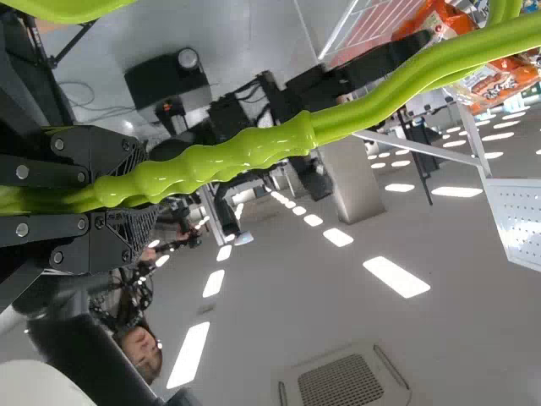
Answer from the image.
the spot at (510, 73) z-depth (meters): 0.51
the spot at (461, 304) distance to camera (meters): 2.74
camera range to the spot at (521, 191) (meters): 0.62
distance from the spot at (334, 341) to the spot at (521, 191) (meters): 2.61
